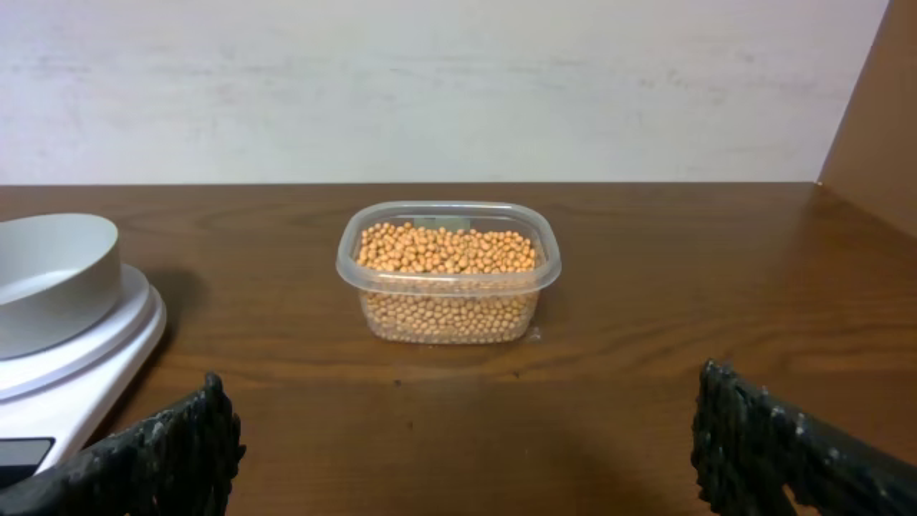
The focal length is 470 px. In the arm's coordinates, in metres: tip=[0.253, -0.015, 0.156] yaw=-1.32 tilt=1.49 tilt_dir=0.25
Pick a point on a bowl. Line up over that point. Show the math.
Bowl: at (59, 248)
Going straight down, the gripper lands: below the picture
Offset right in the picture ≈ -0.279 m
Offset up in the picture ≈ 0.218 m
Picture right, in the arm's axes = (cos(yaw), sin(yaw)) = (cos(-1.32), sin(-1.32)) = (0.248, -0.969)
Picture up, in the arm's axes = (-sin(yaw), cos(yaw)) = (0.969, 0.248)
Move = offset right × picture right + offset up × picture up = -0.279 × (0.248, -0.969) + 0.218 × (0.969, 0.248) = (0.142, 0.324) m
Target = tip + move = (0.253, -0.015) + (0.142, 0.324) = (0.395, 0.309) m
Length of the move = √(0.142² + 0.324²) = 0.354 m
Already lined up (within 0.02 m)? 0.354 ≥ 0.02, so no
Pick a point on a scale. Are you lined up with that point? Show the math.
Scale: at (65, 381)
Going straight down, the gripper lands: below the picture
Offset right in the picture ≈ -0.232 m
Offset up in the picture ≈ 0.137 m
Picture right, in the arm's axes = (cos(yaw), sin(yaw)) = (cos(-1.32), sin(-1.32)) = (0.248, -0.969)
Picture up, in the arm's axes = (-sin(yaw), cos(yaw)) = (0.969, 0.248)
Move = offset right × picture right + offset up × picture up = -0.232 × (0.248, -0.969) + 0.137 × (0.969, 0.248) = (0.075, 0.259) m
Target = tip + move = (0.253, -0.015) + (0.075, 0.259) = (0.328, 0.244) m
Length of the move = √(0.075² + 0.259²) = 0.270 m
Lined up (within 0.02 m)? 0.270 ≥ 0.02, so no
